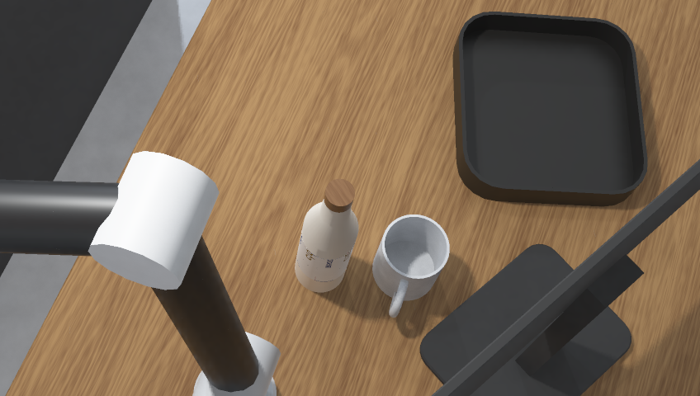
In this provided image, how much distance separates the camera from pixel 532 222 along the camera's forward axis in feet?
4.445

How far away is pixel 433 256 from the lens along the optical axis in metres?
1.305

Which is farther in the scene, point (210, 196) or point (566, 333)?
point (566, 333)

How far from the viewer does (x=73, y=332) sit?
1.235 m

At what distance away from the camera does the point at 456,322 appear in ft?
4.206

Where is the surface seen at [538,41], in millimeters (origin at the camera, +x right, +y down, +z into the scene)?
(253, -209, 1457)

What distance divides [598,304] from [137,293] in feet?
1.755

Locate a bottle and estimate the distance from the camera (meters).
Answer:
(328,238), 1.145 meters

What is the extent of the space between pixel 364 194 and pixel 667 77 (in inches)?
17.83

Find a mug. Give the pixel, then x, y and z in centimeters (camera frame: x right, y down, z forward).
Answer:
(412, 256), at (7.5, 7.1, 131.4)

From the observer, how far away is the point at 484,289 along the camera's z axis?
130.2 cm

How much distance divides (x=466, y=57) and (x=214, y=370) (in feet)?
2.004

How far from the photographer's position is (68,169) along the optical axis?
7.102 feet

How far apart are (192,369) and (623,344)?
50.8cm

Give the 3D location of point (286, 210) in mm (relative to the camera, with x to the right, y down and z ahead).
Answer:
(-78, 16, 1323)

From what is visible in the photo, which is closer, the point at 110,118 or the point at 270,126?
the point at 270,126

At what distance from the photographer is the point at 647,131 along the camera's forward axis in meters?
1.425

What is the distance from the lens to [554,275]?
1319 mm
